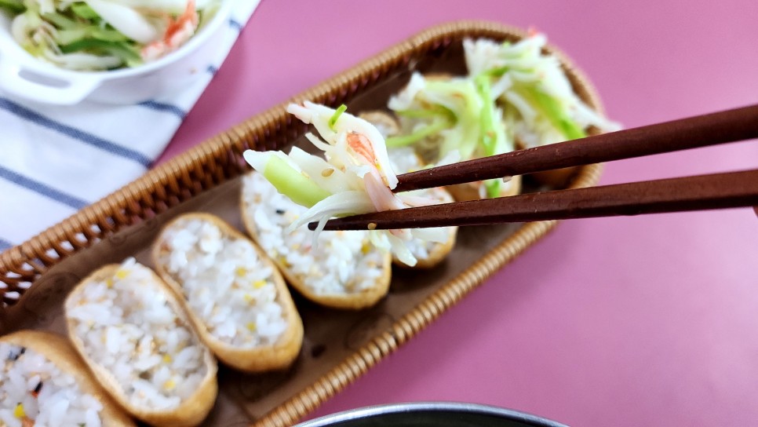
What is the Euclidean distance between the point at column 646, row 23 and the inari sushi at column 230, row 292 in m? About 0.253 m
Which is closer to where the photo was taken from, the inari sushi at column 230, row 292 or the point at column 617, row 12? The inari sushi at column 230, row 292
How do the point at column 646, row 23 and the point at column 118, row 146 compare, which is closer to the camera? The point at column 118, row 146
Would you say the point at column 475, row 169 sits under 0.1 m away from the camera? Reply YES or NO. NO
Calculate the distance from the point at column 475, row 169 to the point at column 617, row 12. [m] About 0.227 m
